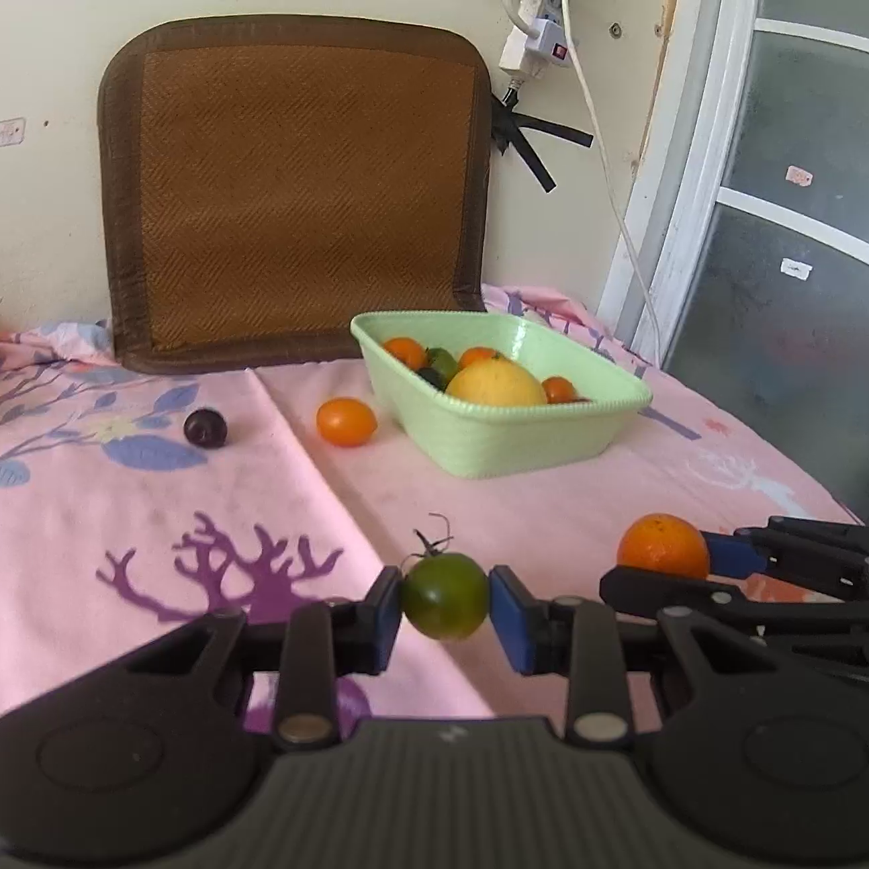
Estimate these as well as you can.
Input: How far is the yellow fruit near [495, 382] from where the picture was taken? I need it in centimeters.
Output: 27.7 centimeters
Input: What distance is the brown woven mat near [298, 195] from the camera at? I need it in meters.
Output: 0.401 meters
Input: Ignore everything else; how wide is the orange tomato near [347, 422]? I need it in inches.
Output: 1.5 inches
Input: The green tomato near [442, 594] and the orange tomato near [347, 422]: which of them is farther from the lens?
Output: the orange tomato
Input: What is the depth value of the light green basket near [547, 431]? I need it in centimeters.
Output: 28.2 centimeters
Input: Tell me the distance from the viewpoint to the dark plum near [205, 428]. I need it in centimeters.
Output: 26.0 centimeters
